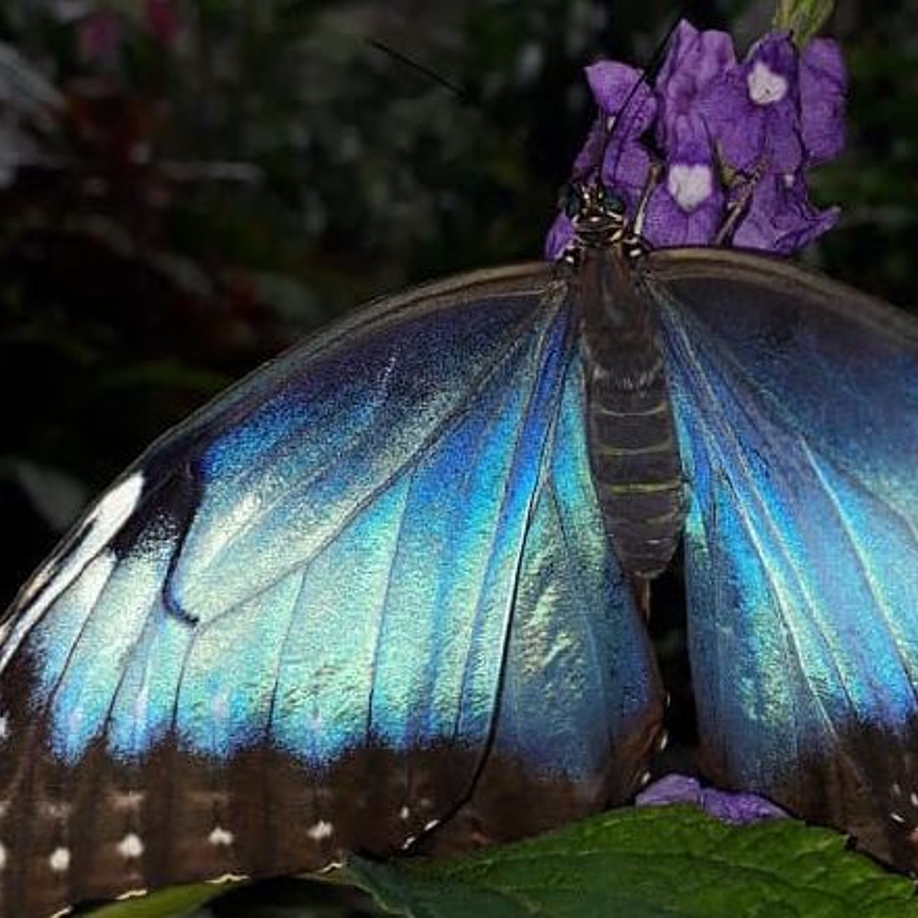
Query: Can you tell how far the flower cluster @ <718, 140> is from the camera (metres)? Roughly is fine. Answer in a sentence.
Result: Its depth is about 0.22 meters.
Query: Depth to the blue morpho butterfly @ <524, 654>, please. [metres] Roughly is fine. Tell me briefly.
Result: Estimated at 0.23 meters.
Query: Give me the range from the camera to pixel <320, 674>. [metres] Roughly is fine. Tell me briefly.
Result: Maybe 0.22 meters.
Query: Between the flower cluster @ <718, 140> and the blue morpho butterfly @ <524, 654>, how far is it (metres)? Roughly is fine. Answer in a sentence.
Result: I get 0.04 meters.
